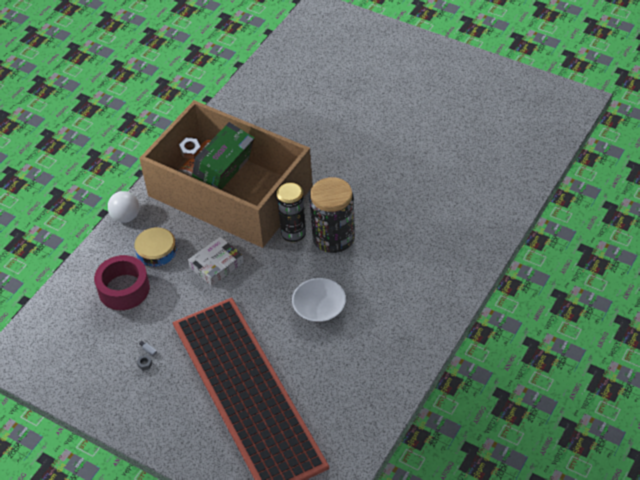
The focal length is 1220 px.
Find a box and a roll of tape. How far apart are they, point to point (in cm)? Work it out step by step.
Box: pixel (216, 261), depth ~ 249.3 cm
Roll of tape: pixel (115, 271), depth ~ 249.7 cm
Gap in the image plane ~ 20.9 cm
Depth gap = 249.7 - 249.3 = 0.4 cm
Total distance = sqrt(gap in the image plane**2 + depth gap**2) = sqrt(20.9**2 + 0.4**2) = 20.9 cm
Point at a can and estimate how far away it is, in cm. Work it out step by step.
Location: (155, 247)
Edges: (136, 251), (175, 243)
Size in pixels = sqrt((175 - 136)**2 + (251 - 243)**2) = 40 px
Actual size ~ 8.2 cm
Depth = focal length * actual size / size in pixels = 1220 * 8.2 / 40 = 250.1 cm
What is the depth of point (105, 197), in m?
3.60
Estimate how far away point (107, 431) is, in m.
2.28
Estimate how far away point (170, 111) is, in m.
3.82
